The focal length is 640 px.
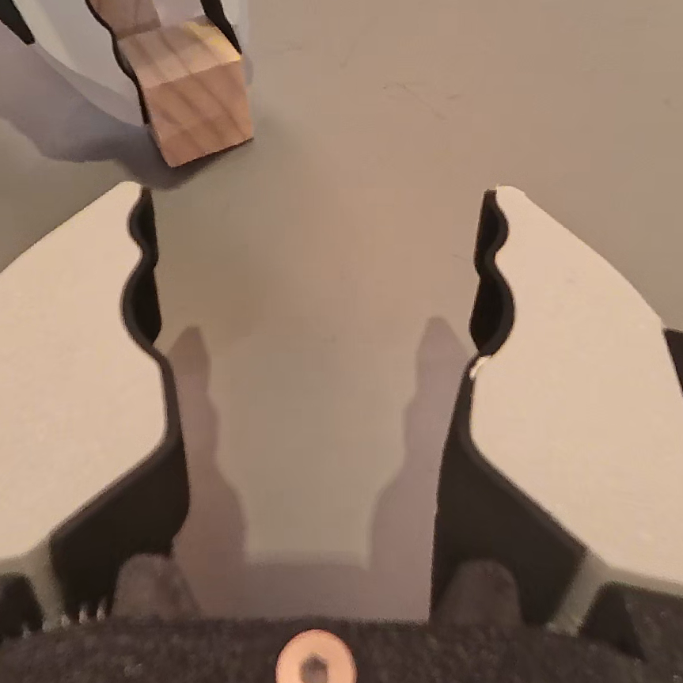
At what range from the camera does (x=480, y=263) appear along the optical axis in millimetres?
125

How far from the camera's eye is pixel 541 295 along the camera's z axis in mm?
97

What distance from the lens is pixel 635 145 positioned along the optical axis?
0.235 metres

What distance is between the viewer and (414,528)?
0.183 meters

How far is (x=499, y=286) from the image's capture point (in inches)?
3.86

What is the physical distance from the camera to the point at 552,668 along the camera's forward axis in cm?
5.6

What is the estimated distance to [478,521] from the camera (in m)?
0.077

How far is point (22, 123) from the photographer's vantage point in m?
0.278
